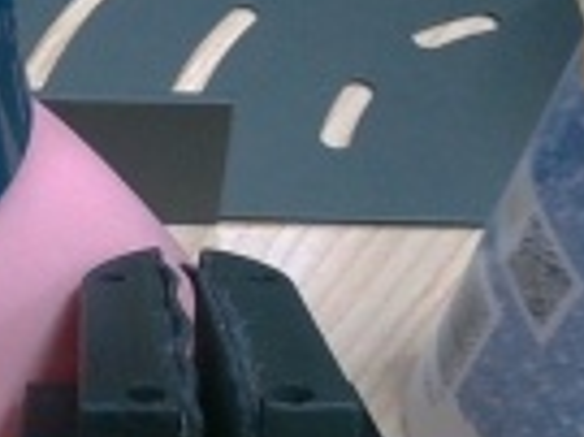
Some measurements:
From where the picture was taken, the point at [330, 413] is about 7.9cm away.
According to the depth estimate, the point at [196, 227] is 22.3cm from the camera.
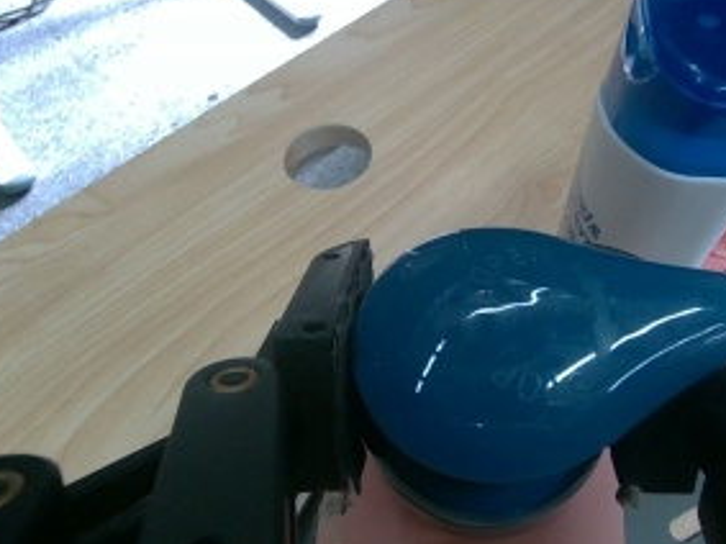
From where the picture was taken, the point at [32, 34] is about 148.7cm away.
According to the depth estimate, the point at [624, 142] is 10.8cm from the camera.
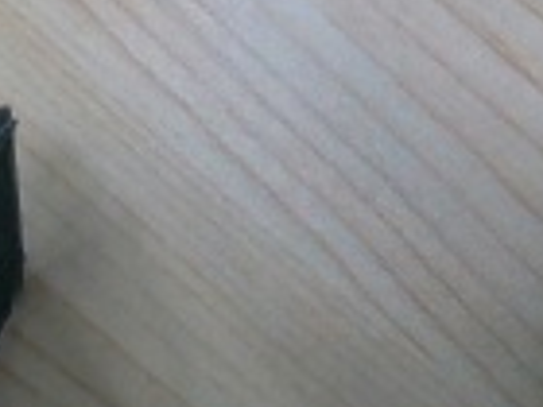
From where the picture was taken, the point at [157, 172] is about 10.9cm away.
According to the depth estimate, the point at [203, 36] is 11.7cm from the camera.
